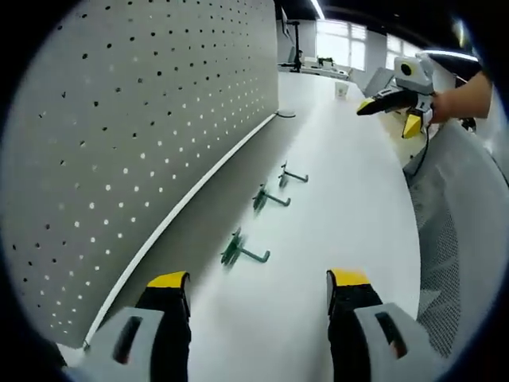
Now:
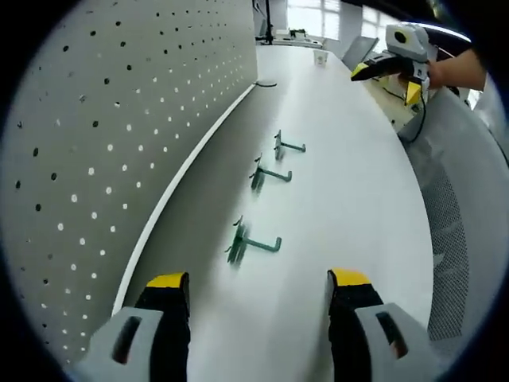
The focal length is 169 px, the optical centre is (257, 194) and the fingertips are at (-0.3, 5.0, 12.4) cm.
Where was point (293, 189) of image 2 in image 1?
[290, 212]
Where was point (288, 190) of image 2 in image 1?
[285, 213]
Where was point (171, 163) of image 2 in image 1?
[178, 190]
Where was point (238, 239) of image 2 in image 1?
[233, 246]
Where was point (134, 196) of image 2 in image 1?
[142, 212]
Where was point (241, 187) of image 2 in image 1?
[244, 206]
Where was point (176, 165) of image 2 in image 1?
[182, 193]
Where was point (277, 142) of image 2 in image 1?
[282, 171]
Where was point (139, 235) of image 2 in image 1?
[139, 248]
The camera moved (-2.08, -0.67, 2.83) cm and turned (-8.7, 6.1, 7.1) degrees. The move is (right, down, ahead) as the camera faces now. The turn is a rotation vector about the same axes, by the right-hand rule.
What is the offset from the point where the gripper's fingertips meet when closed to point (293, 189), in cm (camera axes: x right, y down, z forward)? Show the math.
In image 1: (290, 212)
Lens distortion: small
Without the rotation = (290, 212) rotated by (8.7, -6.1, -7.1) degrees = (272, 183)
Disparity in x = 272 - 293 = -21 px
Pixels from centre = 272 - 257 = 15 px
Depth = (focal length * move right - pixels from centre * move ahead) / disparity = (169 * (-2.08) - 15 * 2.83) / (-21) = (-351.52 - 42.45) / (-21) = -393.97 / (-21) = 18.8 cm
Right of the camera ~ 4.1 cm
Down from the camera ~ -0.7 cm
From the fingertips = (right, down, depth) - fingertips = (4.1, -0.7, 18.8) - (-0.3, 5.0, 12.4) = (4.4, -5.7, 6.4) cm
Would closing now pinch that exact spot? no
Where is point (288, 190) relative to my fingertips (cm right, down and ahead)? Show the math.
In image 1: (285, 213)
Lens distortion: small
Without the rotation = (285, 213) rotated by (8.7, -6.1, -7.1) degrees = (267, 185)
Disparity in x = 267 - 288 = -21 px
Pixels from centre = 267 - 257 = 10 px
Depth = (focal length * move right - pixels from centre * move ahead) / disparity = (169 * (-2.08) - 10 * 2.83) / (-21) = (-351.52 - 28.3) / (-21) = -379.82 / (-21) = 18.1 cm
Right of the camera = (x - centre x) * depth / focal length = (288 - 257) * 18.1 / 169 = 3.3 cm
Down from the camera = (y - centre y) * depth / focal length = (190 - 194) * 18.1 / 169 = -0.4 cm
From the fingertips = (right, down, depth) - fingertips = (3.3, -0.4, 18.1) - (-0.3, 5.0, 12.4) = (3.6, -5.4, 5.7) cm
Would closing now pinch that exact spot? no
